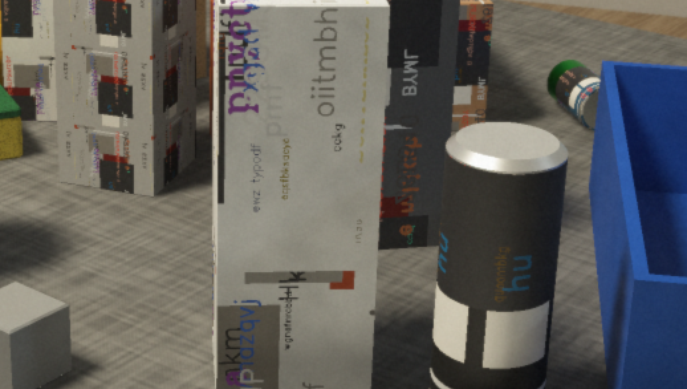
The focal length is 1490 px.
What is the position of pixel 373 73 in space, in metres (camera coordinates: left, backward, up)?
(-0.013, -0.633, 0.051)

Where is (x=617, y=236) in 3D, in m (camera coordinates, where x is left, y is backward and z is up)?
(-0.134, -0.731, -0.021)

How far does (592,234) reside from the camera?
0.88 metres

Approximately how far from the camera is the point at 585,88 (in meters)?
1.04

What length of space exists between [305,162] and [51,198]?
30.3 cm

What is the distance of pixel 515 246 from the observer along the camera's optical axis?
2.093ft

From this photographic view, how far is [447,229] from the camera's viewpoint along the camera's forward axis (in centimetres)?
65.2

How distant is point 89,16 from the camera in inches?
34.45

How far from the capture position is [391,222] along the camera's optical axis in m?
0.85

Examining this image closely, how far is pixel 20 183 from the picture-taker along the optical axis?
921mm

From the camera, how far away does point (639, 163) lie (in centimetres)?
93.3

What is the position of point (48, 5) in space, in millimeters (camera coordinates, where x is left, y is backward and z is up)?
(196, -988, 125)

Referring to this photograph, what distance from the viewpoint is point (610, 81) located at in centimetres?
88.0
